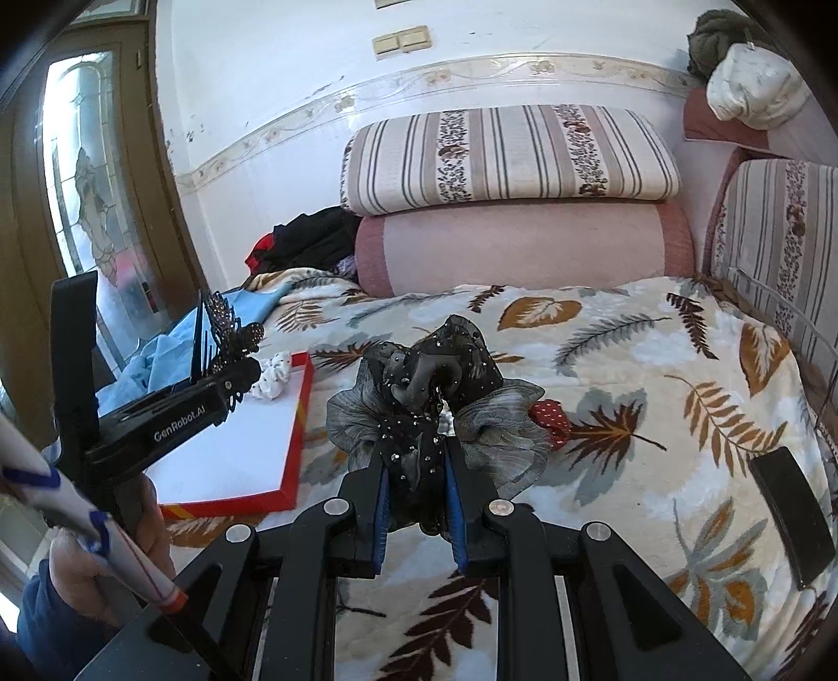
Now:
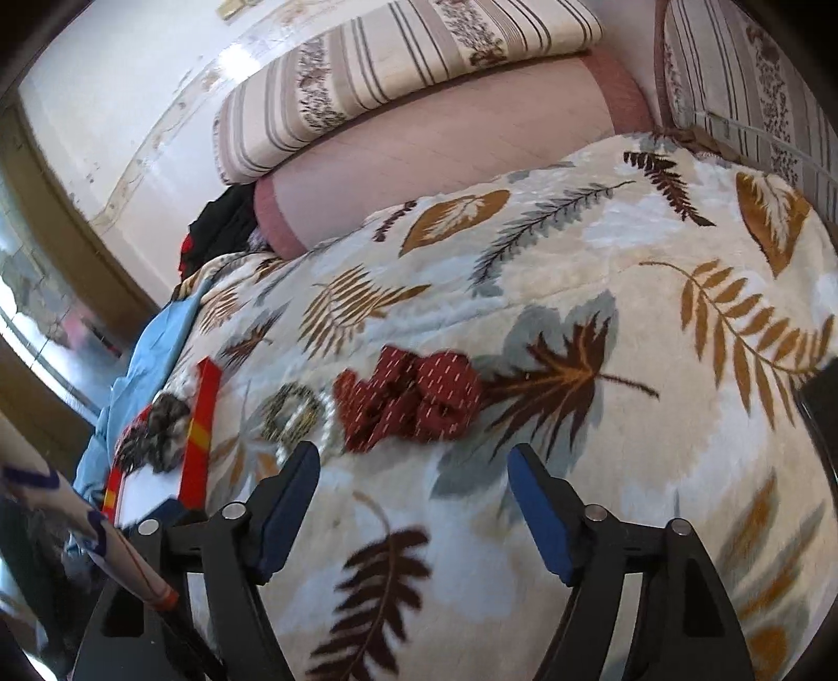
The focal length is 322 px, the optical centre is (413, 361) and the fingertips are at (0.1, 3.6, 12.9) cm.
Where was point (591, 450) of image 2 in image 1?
[627, 472]
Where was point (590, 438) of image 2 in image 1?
[626, 466]
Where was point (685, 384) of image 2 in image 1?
[682, 446]
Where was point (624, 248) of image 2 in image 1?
[656, 364]
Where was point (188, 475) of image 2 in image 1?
[291, 447]
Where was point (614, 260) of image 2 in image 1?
[648, 371]
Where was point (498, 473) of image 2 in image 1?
[574, 477]
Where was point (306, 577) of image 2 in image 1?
[422, 540]
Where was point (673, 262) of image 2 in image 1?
[685, 378]
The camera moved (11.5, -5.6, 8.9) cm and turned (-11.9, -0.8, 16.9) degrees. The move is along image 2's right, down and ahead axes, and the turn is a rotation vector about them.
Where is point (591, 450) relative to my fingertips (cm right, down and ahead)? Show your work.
Match in image 1: (627, 472)
Lens distortion: significant, but it mostly cancels in the depth
With the camera's turn undone = (627, 472) rotated by (11.9, 0.8, -16.9) degrees = (640, 338)
Shift in y = 338 - 450 = -112 px
Pixels from centre = 338 - 361 = -23 px
Depth = (focal length * move down - pixels from centre * move ahead) / shift = (322 * (-5.6) - (-23) * 8.9) / (-112) = (-1803.2 - (-204.7)) / (-112) = -1598.5 / (-112) = 14.3 cm
Right of the camera: about 9.1 cm
Down from the camera: about 4.6 cm
Offset = (right, down, depth) - fingertips = (9.1, 4.6, 14.3) - (0.1, 3.6, 12.9) = (9.0, 1.0, 1.4) cm
Is that point where the fingertips would close? no
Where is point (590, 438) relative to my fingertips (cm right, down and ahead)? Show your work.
Match in image 1: (626, 466)
Lens distortion: significant, but it mostly cancels in the depth
With the camera's turn undone = (626, 466) rotated by (11.9, 0.8, -16.9) degrees = (639, 332)
Shift in y = 332 - 438 = -106 px
Pixels from centre = 332 - 361 = -29 px
Depth = (focal length * move down - pixels from centre * move ahead) / shift = (322 * (-5.6) - (-29) * 8.9) / (-106) = (-1803.2 - (-258.1)) / (-106) = -1545.1 / (-106) = 14.6 cm
Right of the camera: about 9.2 cm
Down from the camera: about 4.0 cm
Offset = (right, down, depth) - fingertips = (9.2, 4.0, 14.6) - (0.1, 3.6, 12.9) = (9.1, 0.4, 1.7) cm
Is that point where the fingertips would close? no
